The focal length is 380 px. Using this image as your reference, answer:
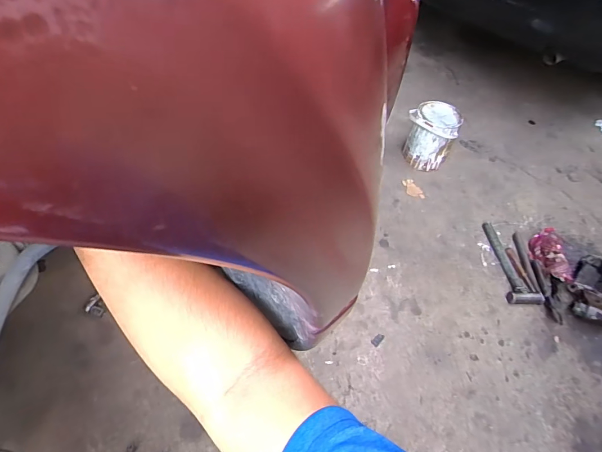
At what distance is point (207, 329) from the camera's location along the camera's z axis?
1.004 ft

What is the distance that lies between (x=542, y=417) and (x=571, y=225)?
2.023 ft

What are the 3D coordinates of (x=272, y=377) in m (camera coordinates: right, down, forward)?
(-0.022, 0.117, 0.295)

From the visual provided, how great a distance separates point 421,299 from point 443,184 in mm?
458

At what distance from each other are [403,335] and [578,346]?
43.9 centimetres

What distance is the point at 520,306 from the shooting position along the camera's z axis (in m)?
1.035

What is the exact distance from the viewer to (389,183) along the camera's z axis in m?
1.331

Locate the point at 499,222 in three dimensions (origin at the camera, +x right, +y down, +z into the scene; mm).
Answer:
(636, -10, 1226)

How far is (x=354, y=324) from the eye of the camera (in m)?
1.002

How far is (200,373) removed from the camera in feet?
0.977

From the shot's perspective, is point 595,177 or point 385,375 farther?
point 595,177

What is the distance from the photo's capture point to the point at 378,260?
1131 mm

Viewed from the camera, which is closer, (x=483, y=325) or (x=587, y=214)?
(x=483, y=325)

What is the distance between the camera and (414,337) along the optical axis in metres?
0.983

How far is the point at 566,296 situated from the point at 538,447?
1.345ft

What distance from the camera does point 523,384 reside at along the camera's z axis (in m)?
0.910

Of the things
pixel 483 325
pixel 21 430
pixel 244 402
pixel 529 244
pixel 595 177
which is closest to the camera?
pixel 244 402

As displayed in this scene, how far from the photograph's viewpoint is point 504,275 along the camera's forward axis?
43.60 inches

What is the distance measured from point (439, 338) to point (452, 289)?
0.516ft

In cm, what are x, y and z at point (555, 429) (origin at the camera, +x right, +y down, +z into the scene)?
(56.6, 45.3, 85.4)

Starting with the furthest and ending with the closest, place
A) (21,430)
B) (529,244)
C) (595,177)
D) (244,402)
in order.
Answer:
(595,177) > (529,244) > (21,430) > (244,402)

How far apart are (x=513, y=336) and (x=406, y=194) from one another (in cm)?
54.1

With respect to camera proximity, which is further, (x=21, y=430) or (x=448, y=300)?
(x=448, y=300)
